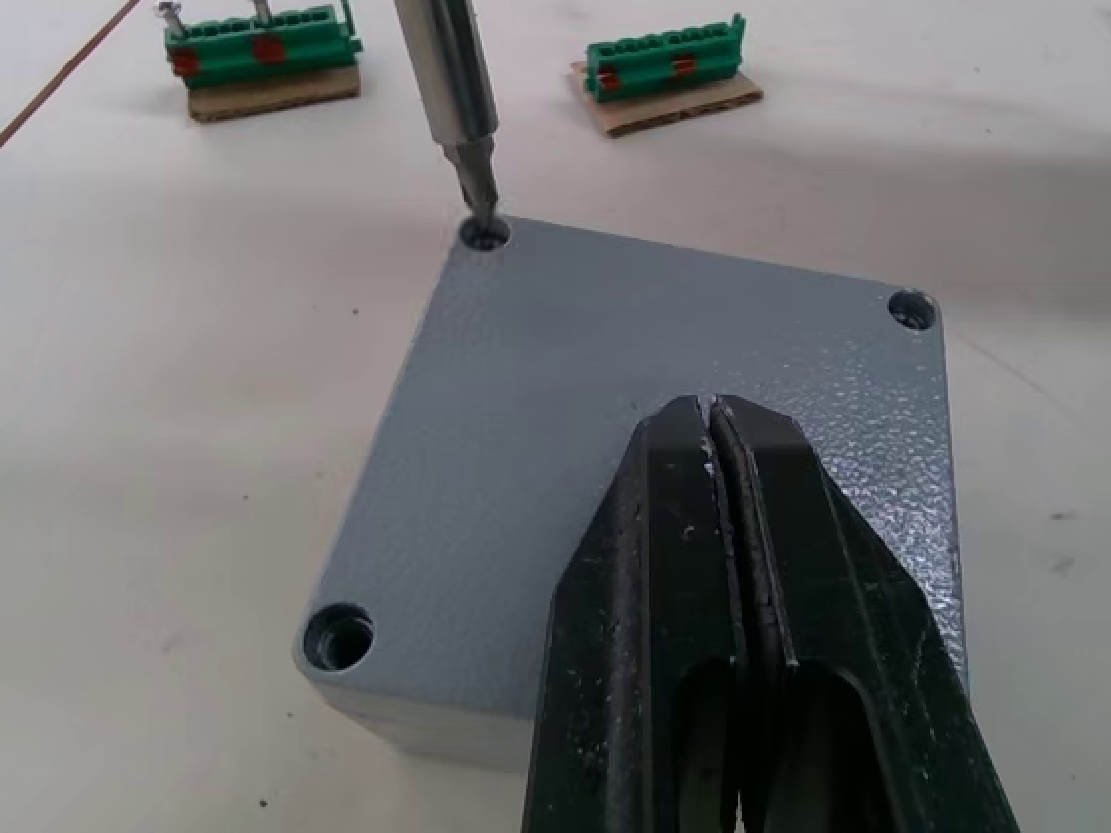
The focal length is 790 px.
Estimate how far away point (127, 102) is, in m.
0.21
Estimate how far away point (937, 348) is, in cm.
11.6
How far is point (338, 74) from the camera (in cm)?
21.5
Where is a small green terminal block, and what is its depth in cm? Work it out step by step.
Location: (695, 54)
Opposite edges: (661, 33), (672, 88)
Size in pixels = sqrt((672 - 661)^2 + (88 - 33)^2) = 56 px
Actual size ≈ 1.5 cm
Distance = focal length * actual size / size in pixels = 790 * 1.5 / 56 = 21.2 cm
